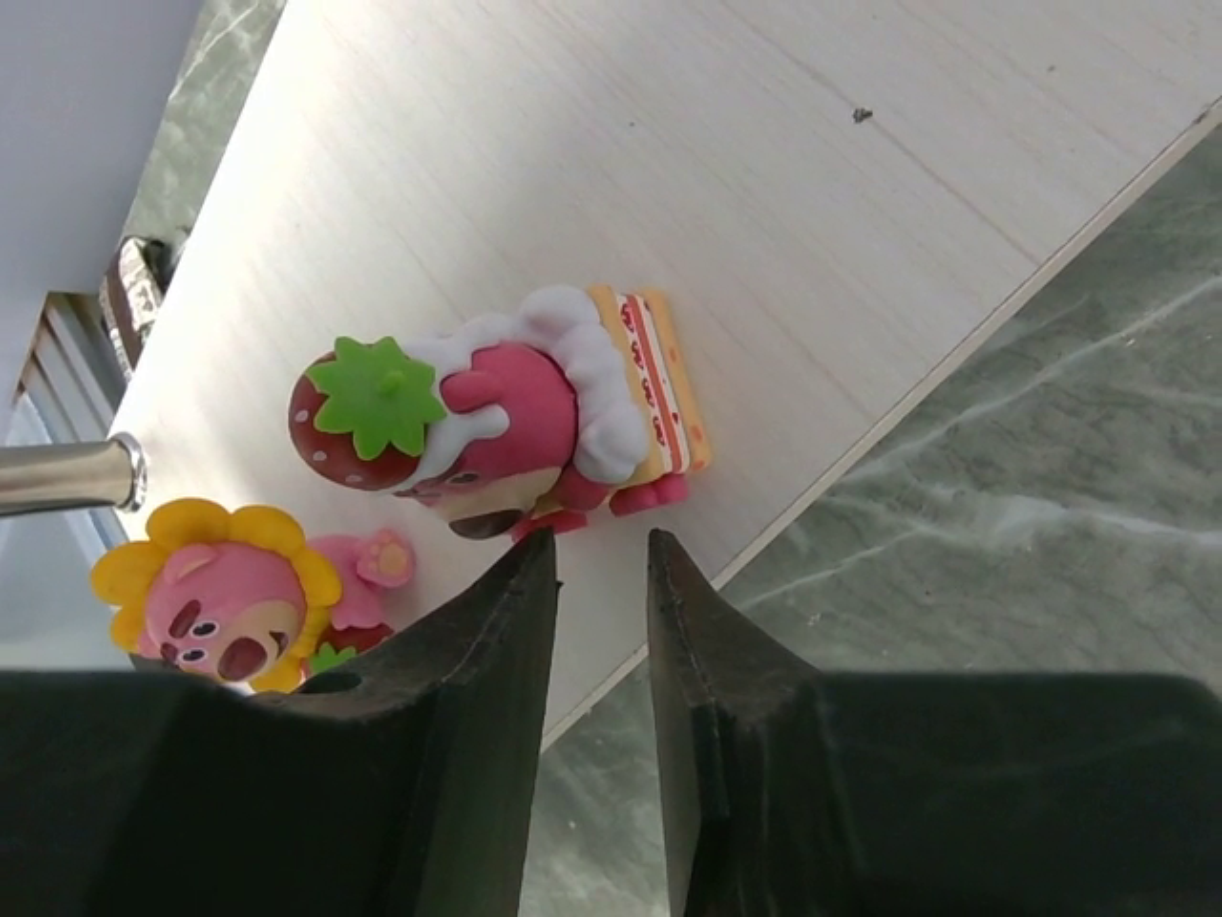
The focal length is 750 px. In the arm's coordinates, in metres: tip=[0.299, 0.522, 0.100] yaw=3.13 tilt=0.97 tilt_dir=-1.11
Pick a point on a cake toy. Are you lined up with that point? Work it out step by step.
Cake toy: at (554, 411)
Going straight down, the gripper lands at: (638, 537)
Gap right in the picture ≈ 0.007 m (as if seen from straight overhead; perspective puts the point's pixel left of the landing spot)
Gap up in the picture ≈ 0.027 m
Picture right, in the arm's axes = (cos(yaw), sin(yaw)) = (cos(3.13), sin(3.13)) = (-1.000, 0.012)
Picture up, in the arm's axes = (-sin(yaw), cos(yaw)) = (-0.012, -1.000)
Move = gap right × picture right + gap up × picture up = 0.007 × (-1.000, 0.012) + 0.027 × (-0.012, -1.000) = (-0.007, -0.027) m
Target = tip + move = (0.299, 0.522) + (-0.007, -0.027) = (0.292, 0.495) m
Length of the move = √((-0.007)² + (-0.027)²) = 0.028 m
Lined up (within 0.02 m)? 0.028 ≥ 0.02, so no
